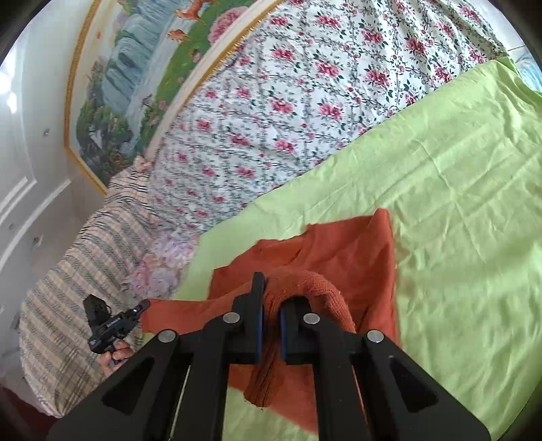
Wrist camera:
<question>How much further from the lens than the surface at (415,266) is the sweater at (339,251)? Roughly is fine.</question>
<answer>The front-to-back separation from the surface at (415,266) back to the sweater at (339,251) is 12 centimetres.</answer>
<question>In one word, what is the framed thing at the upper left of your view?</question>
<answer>Picture</answer>
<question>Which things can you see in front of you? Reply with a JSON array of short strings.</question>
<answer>["rust-red cloth item", "light green sheet", "floral fabric", "checked fabric", "framed picture", "black gripper jaws", "black gripper at the left"]</answer>
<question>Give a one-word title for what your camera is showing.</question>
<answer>Fabrics</answer>
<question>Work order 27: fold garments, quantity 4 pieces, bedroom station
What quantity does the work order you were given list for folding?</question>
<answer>The work order lists 4 pieces.</answer>
